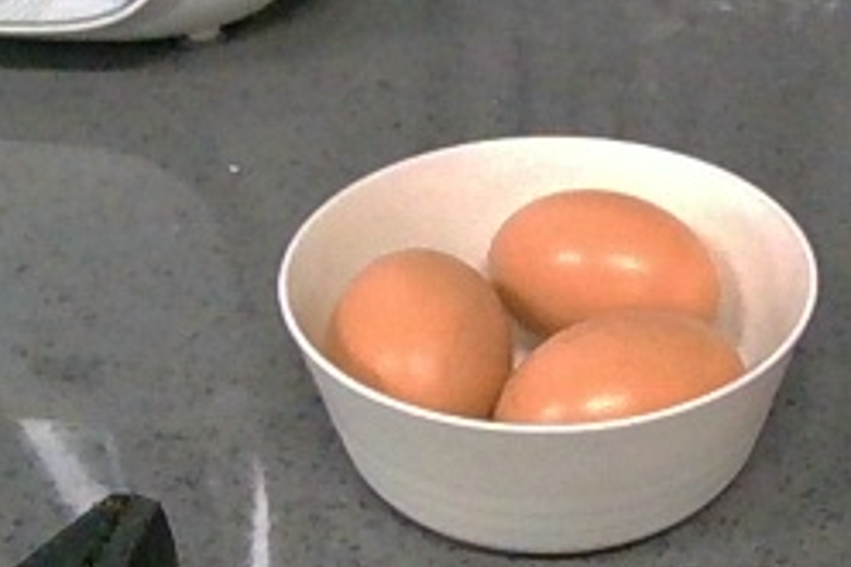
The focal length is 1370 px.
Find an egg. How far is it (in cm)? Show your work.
Pixel: (636, 362)
Edge pixels: (503, 390), (724, 341)
Span in the image = √((724 − 503)² + (390 − 341)²) = 226 px
Physical span ≈ 4.8 cm
Depth = focal length × physical span ÷ span in the image = 1370 × 4.8 ÷ 226 = 29.1 cm
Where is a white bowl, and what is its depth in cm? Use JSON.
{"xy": [475, 482], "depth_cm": 27.1}
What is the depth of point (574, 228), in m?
0.33
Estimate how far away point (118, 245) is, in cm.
40.0
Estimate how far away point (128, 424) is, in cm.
32.9
